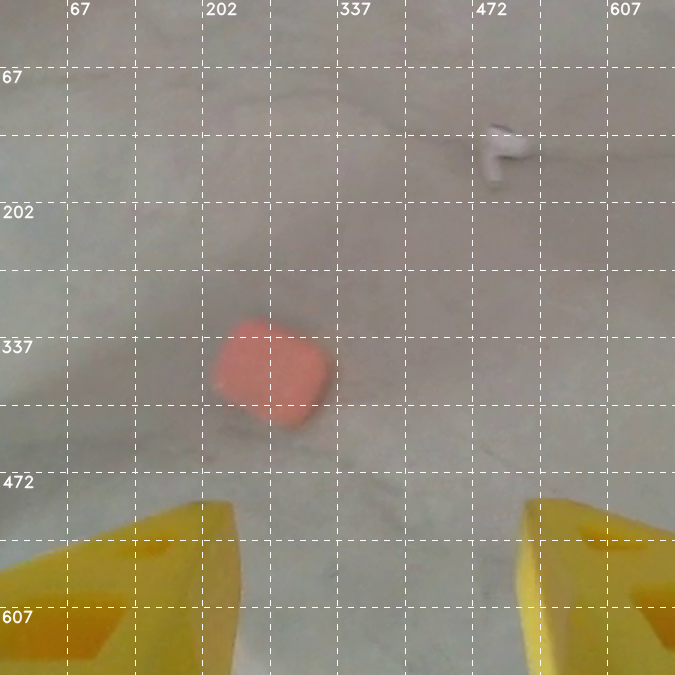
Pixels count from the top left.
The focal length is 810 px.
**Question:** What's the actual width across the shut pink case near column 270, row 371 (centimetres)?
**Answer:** approx. 6.0 centimetres

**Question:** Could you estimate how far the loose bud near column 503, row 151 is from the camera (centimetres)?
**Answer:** approx. 42.3 centimetres

